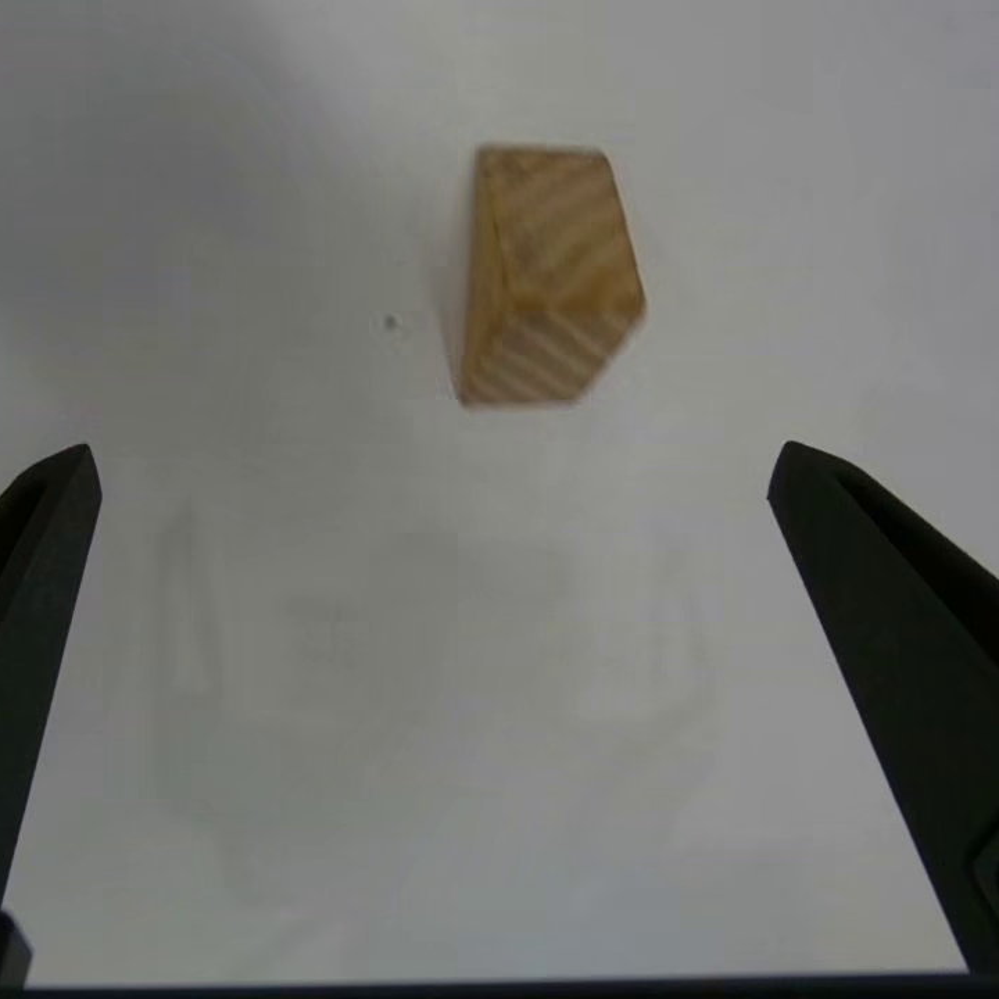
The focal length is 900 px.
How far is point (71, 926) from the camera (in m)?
0.216
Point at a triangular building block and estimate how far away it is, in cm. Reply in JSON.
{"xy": [548, 275], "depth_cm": 15.8}
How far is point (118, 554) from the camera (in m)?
0.181
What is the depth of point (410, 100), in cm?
15.8
